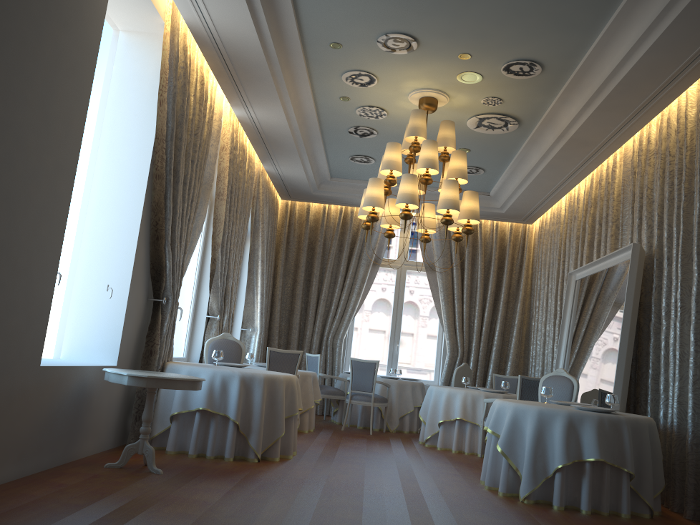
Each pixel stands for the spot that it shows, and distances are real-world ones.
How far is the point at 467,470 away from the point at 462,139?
4538 millimetres

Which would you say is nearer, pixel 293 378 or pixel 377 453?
pixel 293 378

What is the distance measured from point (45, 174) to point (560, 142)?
6.23m

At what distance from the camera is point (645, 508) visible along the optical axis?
17.9 ft

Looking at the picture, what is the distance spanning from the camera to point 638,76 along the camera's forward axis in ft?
20.2

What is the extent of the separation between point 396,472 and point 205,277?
13.0ft

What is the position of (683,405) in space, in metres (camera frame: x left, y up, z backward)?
(-3.15, -1.35, -5.99)

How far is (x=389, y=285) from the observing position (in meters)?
19.2

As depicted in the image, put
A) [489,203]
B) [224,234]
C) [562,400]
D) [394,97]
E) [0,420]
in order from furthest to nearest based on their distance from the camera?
[489,203], [224,234], [394,97], [562,400], [0,420]

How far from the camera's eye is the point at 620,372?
660 centimetres

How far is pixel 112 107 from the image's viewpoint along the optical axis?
6244 millimetres

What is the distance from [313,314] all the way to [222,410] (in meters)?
6.16

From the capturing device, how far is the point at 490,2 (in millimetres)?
5644

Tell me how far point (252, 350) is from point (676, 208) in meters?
7.16

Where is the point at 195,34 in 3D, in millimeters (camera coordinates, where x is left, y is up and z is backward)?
(1539, 2264, -6289)

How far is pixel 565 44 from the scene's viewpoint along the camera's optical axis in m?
6.21

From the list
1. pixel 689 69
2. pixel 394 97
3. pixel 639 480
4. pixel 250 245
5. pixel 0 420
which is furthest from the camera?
pixel 250 245

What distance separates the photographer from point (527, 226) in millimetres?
12431

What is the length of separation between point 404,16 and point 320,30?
0.93m

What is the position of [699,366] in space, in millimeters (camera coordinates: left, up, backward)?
(-3163, -942, -5745)

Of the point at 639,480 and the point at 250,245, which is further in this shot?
the point at 250,245

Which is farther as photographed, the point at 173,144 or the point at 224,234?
the point at 224,234

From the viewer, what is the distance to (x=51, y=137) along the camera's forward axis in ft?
14.2
